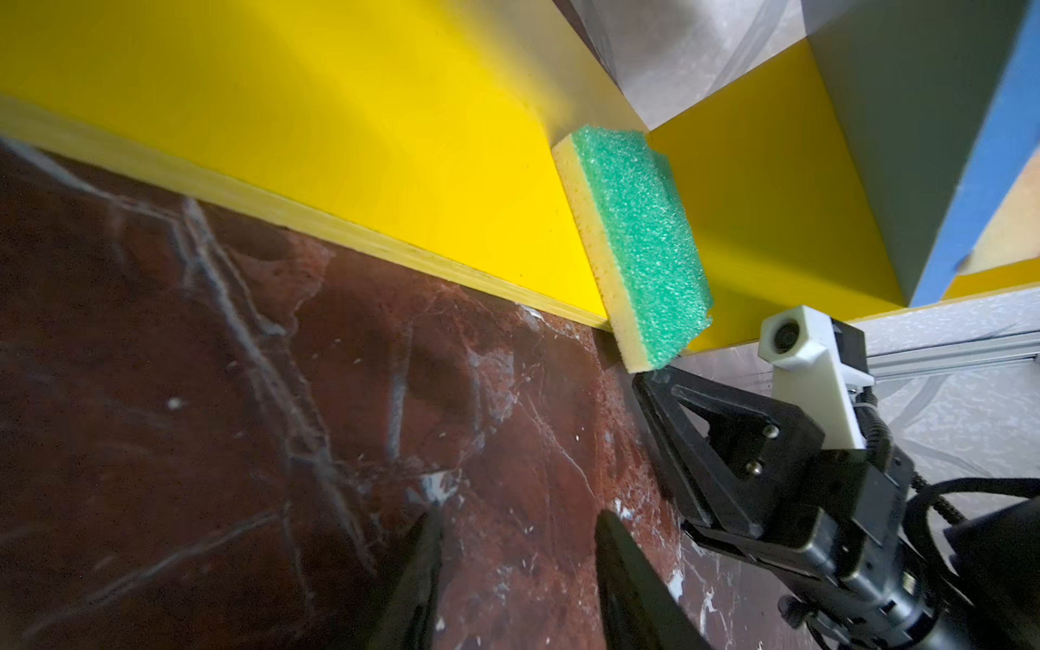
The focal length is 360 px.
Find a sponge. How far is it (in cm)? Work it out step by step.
Pixel: (619, 183)
Edge pixels: (600, 128), (676, 353)
Span in pixels = sqrt((676 - 600)**2 + (353 - 128)**2) = 237 px
Physical span ~ 11.7 cm
Distance = focal length * physical span / span in pixels = 360 * 11.7 / 237 = 17.8 cm
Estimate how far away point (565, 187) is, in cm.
18.5
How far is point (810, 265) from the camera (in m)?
0.25
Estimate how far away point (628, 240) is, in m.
0.18
